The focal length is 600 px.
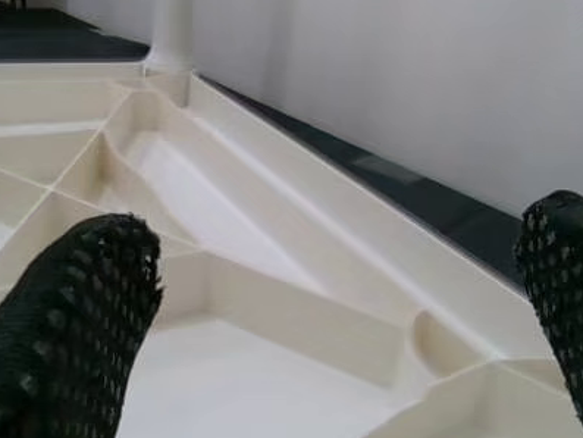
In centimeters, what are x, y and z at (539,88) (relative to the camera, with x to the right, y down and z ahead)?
(18.9, -9.9, 44.9)

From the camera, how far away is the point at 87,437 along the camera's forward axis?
0.071 m

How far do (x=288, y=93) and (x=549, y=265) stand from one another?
57.2 centimetres

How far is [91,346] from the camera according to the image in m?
0.074

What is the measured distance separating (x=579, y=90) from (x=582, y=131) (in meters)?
0.030

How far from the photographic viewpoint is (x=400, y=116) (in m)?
0.544

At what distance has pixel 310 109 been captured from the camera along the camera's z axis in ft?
2.036

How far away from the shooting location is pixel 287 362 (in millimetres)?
242

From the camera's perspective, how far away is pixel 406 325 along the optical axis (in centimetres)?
24.2

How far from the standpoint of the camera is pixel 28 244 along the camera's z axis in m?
0.232

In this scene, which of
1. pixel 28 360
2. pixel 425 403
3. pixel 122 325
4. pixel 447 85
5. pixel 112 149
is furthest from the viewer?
pixel 447 85

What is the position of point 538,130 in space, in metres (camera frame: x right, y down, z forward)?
(0.191, -0.069, 0.457)

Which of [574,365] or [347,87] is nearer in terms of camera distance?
[574,365]

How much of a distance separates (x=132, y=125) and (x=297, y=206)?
17.5 cm

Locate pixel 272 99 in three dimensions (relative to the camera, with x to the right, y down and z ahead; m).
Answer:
(-0.021, -0.134, 0.660)

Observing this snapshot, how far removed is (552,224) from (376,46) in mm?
487

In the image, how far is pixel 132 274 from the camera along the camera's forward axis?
9.0 cm

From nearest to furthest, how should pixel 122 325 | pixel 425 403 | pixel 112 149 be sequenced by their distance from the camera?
pixel 122 325 < pixel 425 403 < pixel 112 149

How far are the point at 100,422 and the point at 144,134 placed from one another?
0.391m

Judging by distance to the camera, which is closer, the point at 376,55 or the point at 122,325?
the point at 122,325

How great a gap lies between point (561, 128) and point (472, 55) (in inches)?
3.70

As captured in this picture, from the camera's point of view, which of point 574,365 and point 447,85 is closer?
point 574,365

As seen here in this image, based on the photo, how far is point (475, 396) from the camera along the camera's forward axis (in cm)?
21.0
